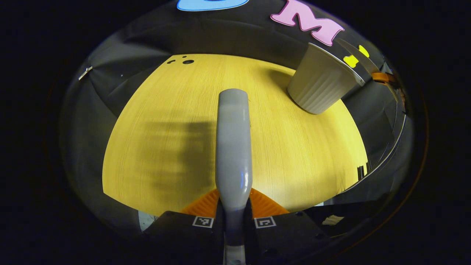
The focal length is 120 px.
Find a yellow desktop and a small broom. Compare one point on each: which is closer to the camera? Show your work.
Yellow desktop: pixel (165, 125), depth ≈ 25.4 cm
Small broom: pixel (233, 147), depth ≈ 11.2 cm
Comparison: 11.2 < 25.4
Closer to the camera: small broom
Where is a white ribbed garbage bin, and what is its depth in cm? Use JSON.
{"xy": [320, 86], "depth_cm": 25.0}
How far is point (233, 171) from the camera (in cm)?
10.4
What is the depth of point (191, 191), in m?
0.193
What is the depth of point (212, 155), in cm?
23.9
